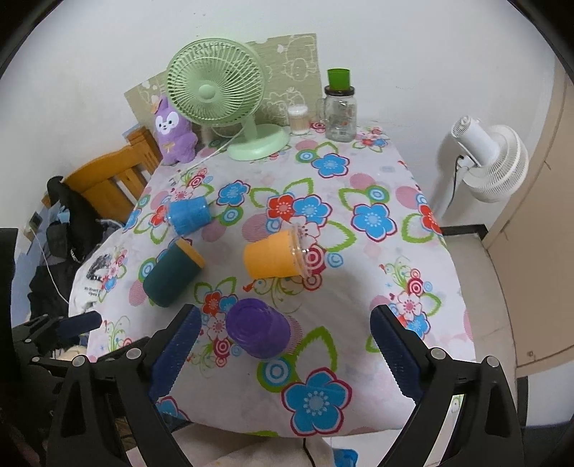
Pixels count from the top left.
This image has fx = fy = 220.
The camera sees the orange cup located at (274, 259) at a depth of 28.6 cm.
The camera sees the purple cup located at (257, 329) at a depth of 21.3 cm.
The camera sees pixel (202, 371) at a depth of 26.4 cm.
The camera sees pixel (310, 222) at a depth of 37.8 cm.
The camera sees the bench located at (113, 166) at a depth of 62.3 cm.
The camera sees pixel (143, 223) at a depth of 46.8 cm.
